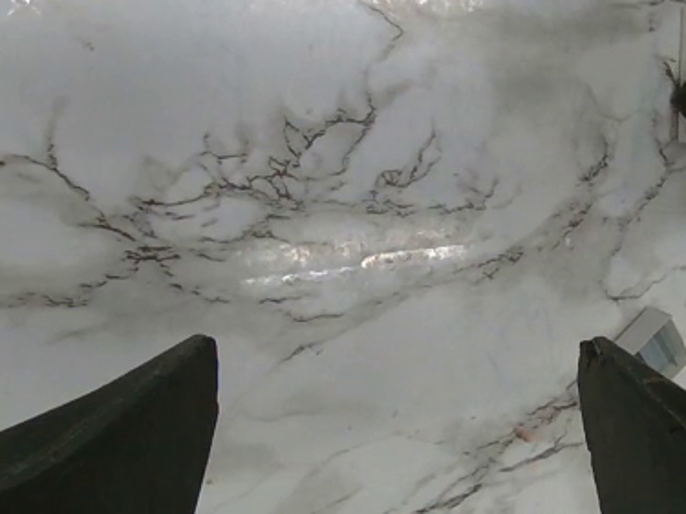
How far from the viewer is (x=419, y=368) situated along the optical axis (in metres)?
0.267

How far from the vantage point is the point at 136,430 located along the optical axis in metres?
0.111

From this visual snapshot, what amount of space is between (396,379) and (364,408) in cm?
1.6

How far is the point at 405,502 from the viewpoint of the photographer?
0.282m

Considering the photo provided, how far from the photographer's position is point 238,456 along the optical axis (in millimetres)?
249

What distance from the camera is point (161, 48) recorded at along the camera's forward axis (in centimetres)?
20.6

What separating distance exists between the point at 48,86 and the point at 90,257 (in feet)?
0.157

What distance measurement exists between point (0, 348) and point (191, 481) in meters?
0.103

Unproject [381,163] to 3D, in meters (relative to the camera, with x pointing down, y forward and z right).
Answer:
(-0.031, 0.240, 0.013)

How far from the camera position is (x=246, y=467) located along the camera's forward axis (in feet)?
0.822

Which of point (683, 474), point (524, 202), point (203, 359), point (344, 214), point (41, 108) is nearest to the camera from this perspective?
point (683, 474)

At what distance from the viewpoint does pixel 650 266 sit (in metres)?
0.299

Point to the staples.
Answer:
[653,344]

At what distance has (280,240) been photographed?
23.4 centimetres

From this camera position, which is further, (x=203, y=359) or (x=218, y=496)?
(x=218, y=496)

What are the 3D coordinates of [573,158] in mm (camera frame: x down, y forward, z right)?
(-38, 269, 89)

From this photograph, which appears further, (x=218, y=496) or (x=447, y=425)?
(x=447, y=425)

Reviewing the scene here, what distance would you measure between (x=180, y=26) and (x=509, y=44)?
4.36 inches
